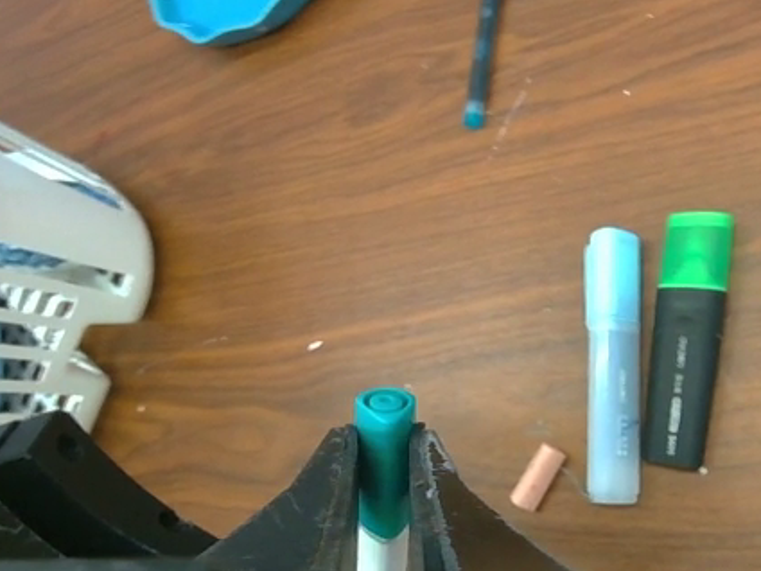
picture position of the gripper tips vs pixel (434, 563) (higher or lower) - Higher.
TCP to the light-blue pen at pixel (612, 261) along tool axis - 14.4 centimeters.
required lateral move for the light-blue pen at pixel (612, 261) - Right.
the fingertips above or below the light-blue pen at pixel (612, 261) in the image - Below.
